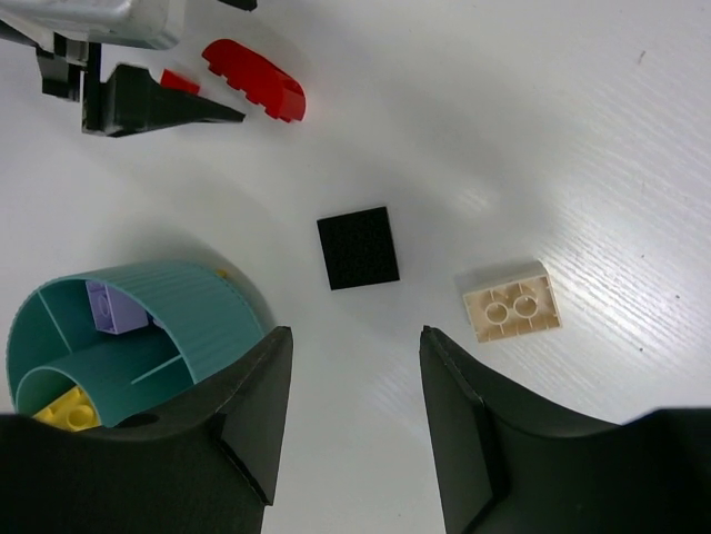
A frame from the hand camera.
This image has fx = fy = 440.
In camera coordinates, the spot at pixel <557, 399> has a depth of 0.26 m.
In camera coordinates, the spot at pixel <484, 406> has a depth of 0.08 m.
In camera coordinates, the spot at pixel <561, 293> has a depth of 0.25 m.
